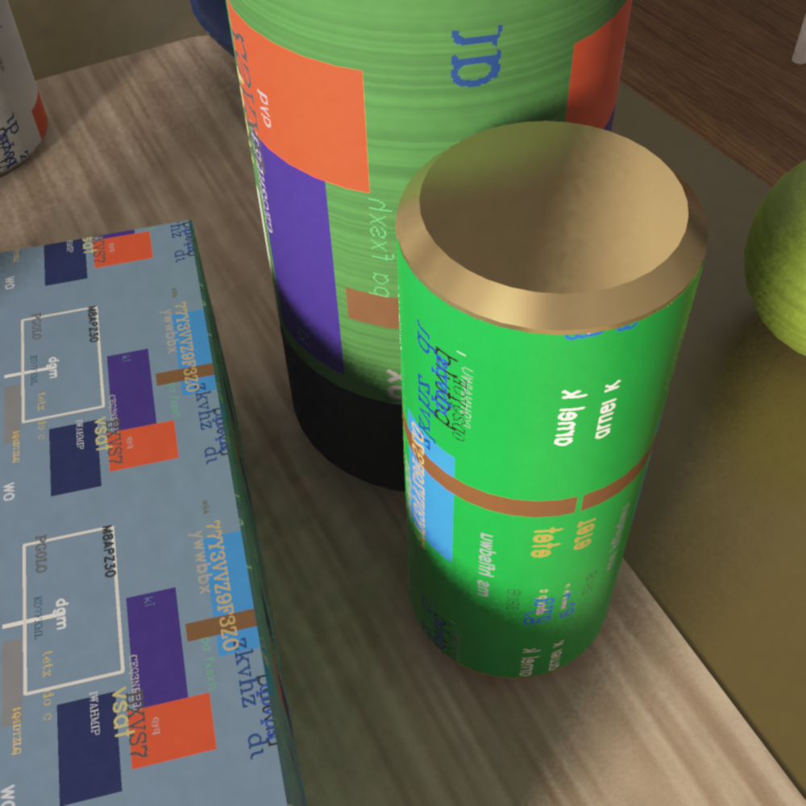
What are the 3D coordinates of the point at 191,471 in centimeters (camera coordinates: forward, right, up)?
(21.4, -4.4, -1.4)

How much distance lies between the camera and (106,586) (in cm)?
19.6

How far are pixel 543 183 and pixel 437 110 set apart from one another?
0.033 m

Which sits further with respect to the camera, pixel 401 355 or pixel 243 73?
pixel 243 73

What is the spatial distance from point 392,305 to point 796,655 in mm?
138

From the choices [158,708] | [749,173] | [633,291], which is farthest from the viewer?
[749,173]

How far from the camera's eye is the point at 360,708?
25.5 cm

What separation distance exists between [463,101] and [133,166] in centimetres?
23.6

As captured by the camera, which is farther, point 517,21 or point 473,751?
point 473,751

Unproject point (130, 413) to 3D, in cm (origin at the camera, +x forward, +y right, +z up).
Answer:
(22.4, -6.0, -0.2)

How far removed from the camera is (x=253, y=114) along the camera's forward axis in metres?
0.224

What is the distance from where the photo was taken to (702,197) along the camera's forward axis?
1.245 feet

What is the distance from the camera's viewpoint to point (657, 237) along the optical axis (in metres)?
0.165

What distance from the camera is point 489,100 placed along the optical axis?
0.643 ft

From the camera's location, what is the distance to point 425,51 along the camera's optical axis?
0.187 m

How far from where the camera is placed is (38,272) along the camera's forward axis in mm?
253
